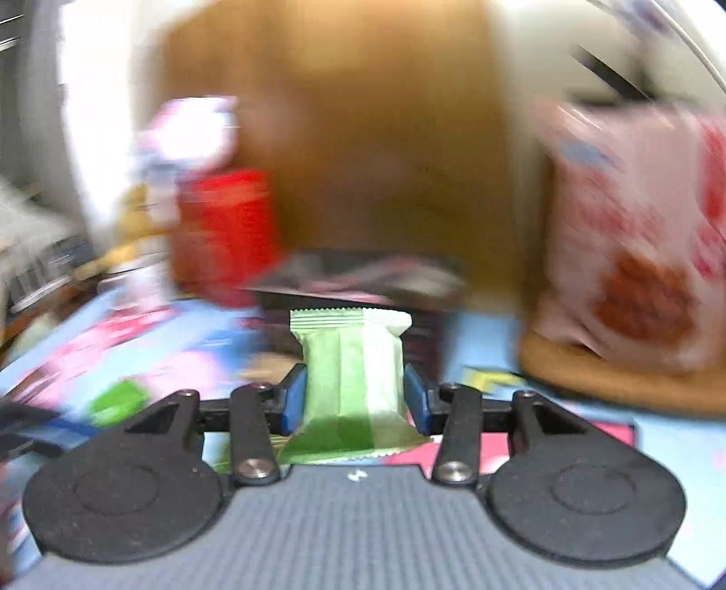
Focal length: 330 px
> If you measured straight from pixel [360, 134] to the round brown mat near [612, 381] with a ruler, what would you get in centimetres? Roughly is fine. Leave out the unit. (Use 'n/a' if it's out of view.)
39
